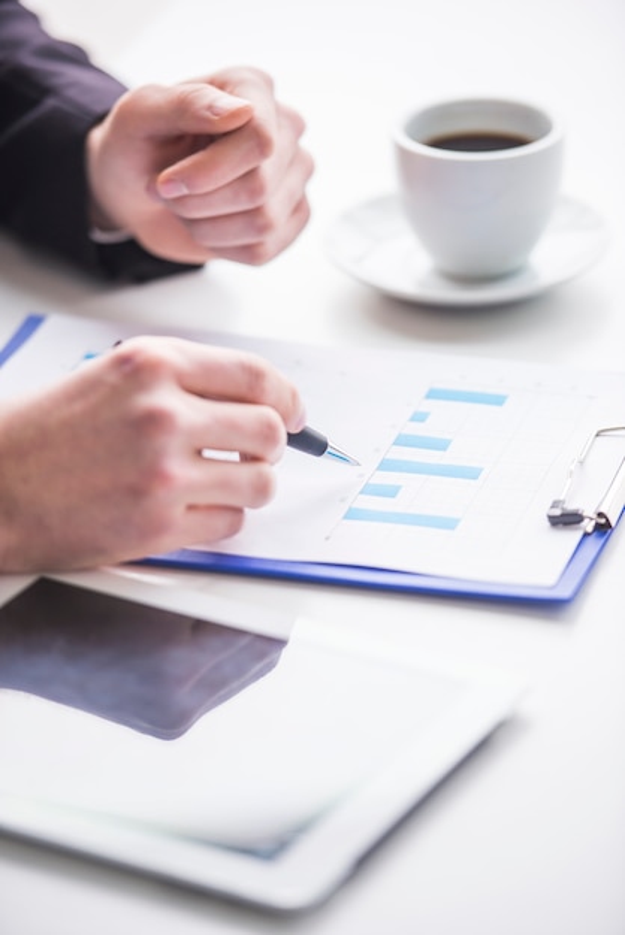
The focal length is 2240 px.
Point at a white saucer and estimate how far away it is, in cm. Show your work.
Pixel: (414, 275)
Edges: (331, 254), (600, 254)
Size in the image = 600 - 331 = 269 px
Actual size ≈ 15.1 cm
Distance from the camera = focal length * actual size / size in the image = 2240 * 15.1 / 269 = 125.7 cm
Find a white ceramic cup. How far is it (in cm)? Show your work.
Pixel: (479, 182)
Edges: (473, 278), (485, 99)
Size in the image = sqrt((485 - 473)^2 + (278 - 99)^2) = 179 px
Actual size ≈ 9.6 cm
Distance from the camera = focal length * actual size / size in the image = 2240 * 9.6 / 179 = 120.1 cm
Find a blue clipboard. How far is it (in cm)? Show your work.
Pixel: (393, 580)
Edges: (142, 562), (582, 580)
Size in the image = sqrt((582 - 142)^2 + (580 - 562)^2) = 440 px
Actual size ≈ 19.6 cm
Distance from the camera = focal length * actual size / size in the image = 2240 * 19.6 / 440 = 99.8 cm
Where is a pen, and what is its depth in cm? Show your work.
Pixel: (317, 445)
Edges: (289, 433), (359, 463)
Size in the image = sqrt((359 - 289)^2 + (463 - 433)^2) = 76 px
Actual size ≈ 3.6 cm
Distance from the camera = focal length * actual size / size in the image = 2240 * 3.6 / 76 = 106.1 cm
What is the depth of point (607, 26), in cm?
157.3
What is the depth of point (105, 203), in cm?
129.1
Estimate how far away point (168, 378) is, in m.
1.005
